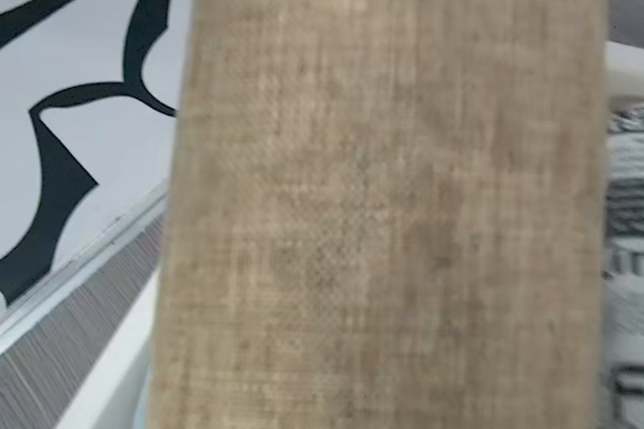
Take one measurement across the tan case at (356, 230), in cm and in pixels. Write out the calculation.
Real span ≈ 5.4 cm
Edge pixels: (166, 219), (601, 245)
Span in the image = sqrt((601 - 166)^2 + (245 - 219)^2) = 436 px
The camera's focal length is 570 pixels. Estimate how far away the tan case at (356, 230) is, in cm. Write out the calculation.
Distance from the camera = focal length * real span / span in the image = 570 * 5.4 / 436 = 7.1 cm
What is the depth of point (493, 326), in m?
0.065
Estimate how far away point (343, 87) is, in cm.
6.7
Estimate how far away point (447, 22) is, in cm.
6.7
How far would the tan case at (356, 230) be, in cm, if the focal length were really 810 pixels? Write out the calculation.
Distance from the camera = focal length * real span / span in the image = 810 * 5.4 / 436 = 10.0 cm
